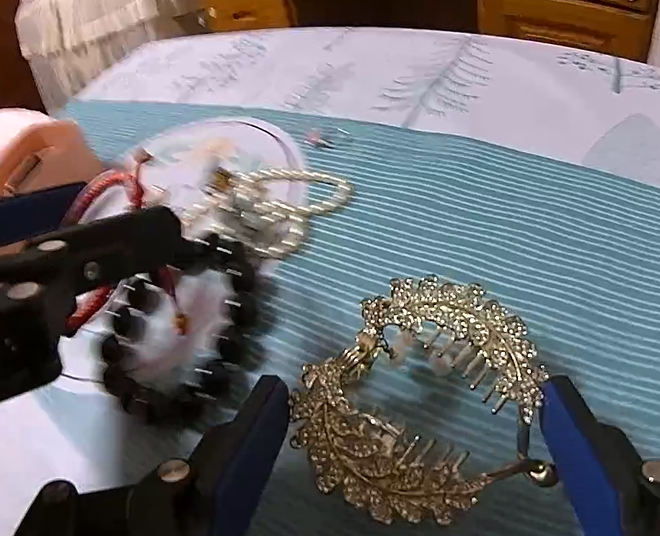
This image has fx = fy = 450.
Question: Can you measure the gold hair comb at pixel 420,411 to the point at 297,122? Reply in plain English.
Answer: A string stretched from the gold hair comb at pixel 420,411 to the point at 297,122 would measure 196 millimetres.

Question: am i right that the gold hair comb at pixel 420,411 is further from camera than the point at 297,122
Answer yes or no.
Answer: no

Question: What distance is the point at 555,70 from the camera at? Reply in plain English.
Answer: Seen from the camera, the point at 555,70 lies at a depth of 248 millimetres.

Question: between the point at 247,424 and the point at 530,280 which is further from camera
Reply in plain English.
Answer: Between the point at 530,280 and the point at 247,424, the one that lies farther from the camera is the point at 530,280.

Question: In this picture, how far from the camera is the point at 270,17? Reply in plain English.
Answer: The point at 270,17 sits 1036 millimetres from the camera.

